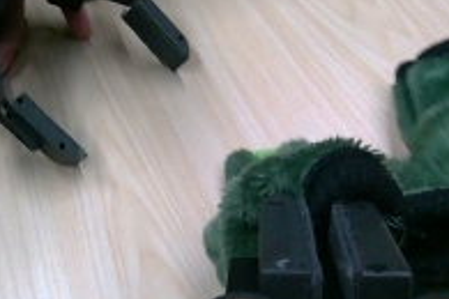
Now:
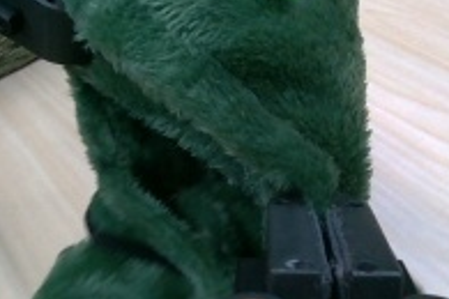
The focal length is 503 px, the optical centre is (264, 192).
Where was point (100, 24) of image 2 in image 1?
moved
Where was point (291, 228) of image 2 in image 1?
on the gripper
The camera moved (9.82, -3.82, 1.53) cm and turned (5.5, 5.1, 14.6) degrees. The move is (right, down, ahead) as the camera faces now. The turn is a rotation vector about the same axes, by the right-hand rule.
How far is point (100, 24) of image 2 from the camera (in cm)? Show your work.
In image 1: it moved, so can't triangulate
Depth ≈ 10.8 cm
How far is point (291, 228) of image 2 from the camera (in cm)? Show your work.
In image 1: it moves with the camera, so can't triangulate
Depth ≈ 8.9 cm
